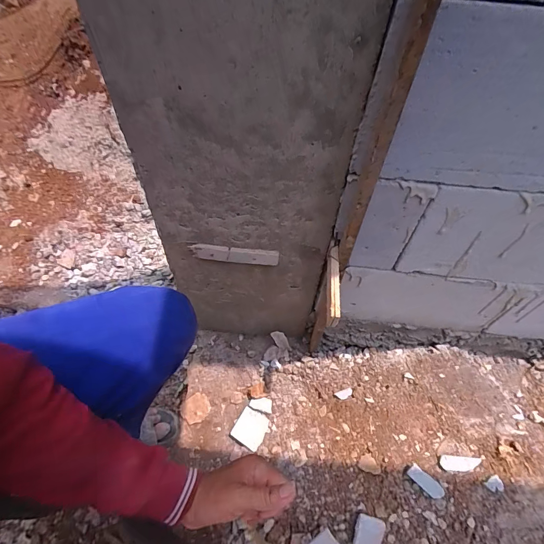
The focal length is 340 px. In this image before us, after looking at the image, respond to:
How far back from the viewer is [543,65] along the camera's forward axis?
333 millimetres

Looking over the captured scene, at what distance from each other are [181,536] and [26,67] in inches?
64.37

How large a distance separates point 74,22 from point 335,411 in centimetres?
138.7

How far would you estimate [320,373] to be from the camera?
0.830 m

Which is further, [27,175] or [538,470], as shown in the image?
[27,175]

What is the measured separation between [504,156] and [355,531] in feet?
2.221

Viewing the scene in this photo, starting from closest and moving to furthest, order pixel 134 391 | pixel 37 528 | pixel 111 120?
pixel 134 391, pixel 37 528, pixel 111 120

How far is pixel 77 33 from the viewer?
3.464ft

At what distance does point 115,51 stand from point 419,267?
0.552 metres

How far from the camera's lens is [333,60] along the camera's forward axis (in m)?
0.346

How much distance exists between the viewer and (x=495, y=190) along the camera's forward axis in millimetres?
459

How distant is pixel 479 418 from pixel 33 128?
1590mm

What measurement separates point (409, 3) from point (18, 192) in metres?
1.293

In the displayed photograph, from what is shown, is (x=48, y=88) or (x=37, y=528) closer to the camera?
(x=37, y=528)

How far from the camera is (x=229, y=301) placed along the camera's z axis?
2.614 ft

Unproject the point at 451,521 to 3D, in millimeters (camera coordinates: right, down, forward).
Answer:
(330, 459, 618)

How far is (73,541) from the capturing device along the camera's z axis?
0.673 meters

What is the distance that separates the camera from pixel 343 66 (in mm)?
352

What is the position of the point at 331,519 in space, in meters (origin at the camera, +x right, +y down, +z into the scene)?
(0.115, 0.479, 0.650)

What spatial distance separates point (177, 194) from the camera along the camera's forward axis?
52.5 centimetres

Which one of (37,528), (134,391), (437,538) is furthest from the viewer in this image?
(37,528)

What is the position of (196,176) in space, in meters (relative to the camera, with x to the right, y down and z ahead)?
(-0.110, -0.139, 0.488)

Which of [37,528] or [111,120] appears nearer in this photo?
[37,528]
